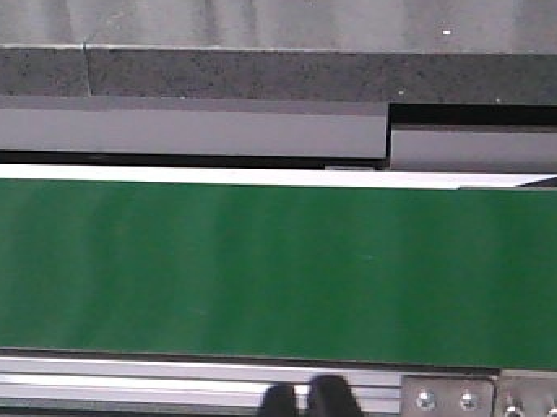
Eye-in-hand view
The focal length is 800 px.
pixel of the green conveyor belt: 192,266
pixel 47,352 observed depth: 30.6cm
